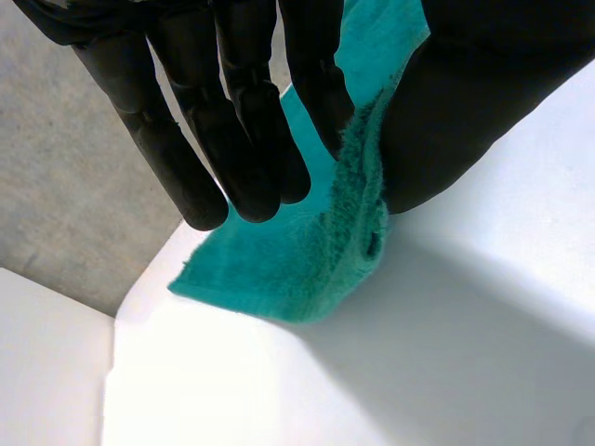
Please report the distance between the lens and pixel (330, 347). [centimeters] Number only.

19.9

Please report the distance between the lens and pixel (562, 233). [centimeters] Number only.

14.4

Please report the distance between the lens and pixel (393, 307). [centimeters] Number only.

18.4

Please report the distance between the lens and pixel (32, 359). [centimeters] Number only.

37.6

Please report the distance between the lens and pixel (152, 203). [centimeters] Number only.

55.6

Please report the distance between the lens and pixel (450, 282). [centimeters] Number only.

16.9

